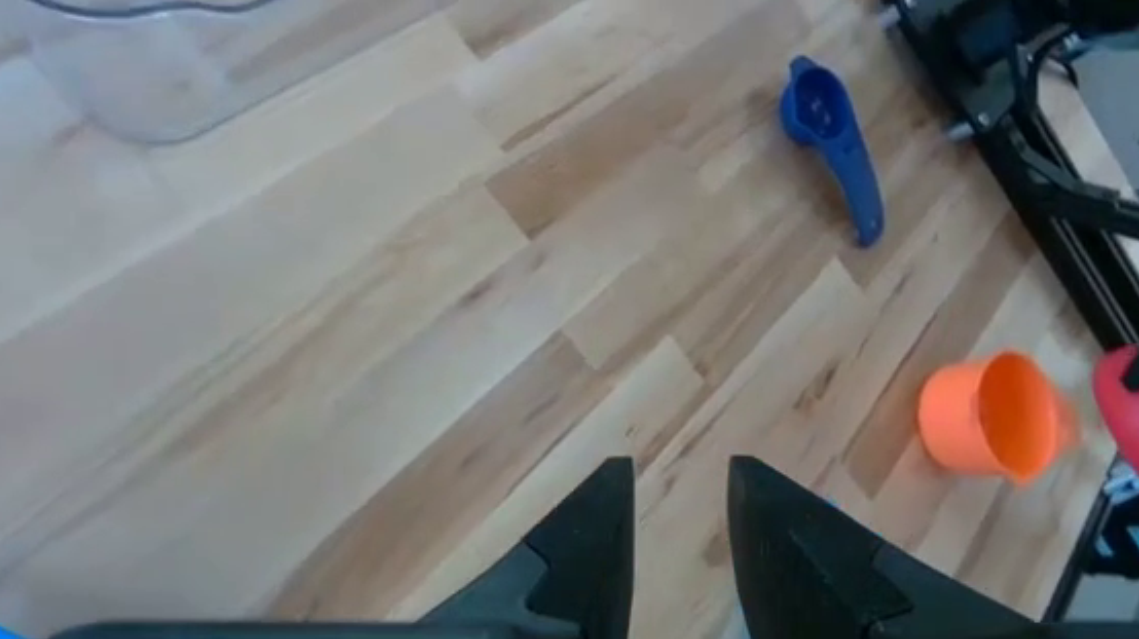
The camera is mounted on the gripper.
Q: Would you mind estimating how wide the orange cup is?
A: 0.091 m or so.
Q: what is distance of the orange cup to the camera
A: The depth is 0.468 m.
